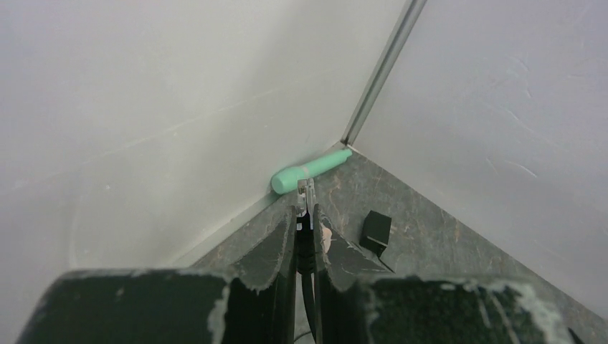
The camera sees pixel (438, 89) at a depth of 655 millimeters.
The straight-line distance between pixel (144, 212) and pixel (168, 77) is 160 millimeters.
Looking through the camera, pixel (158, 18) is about 219 millimeters away.
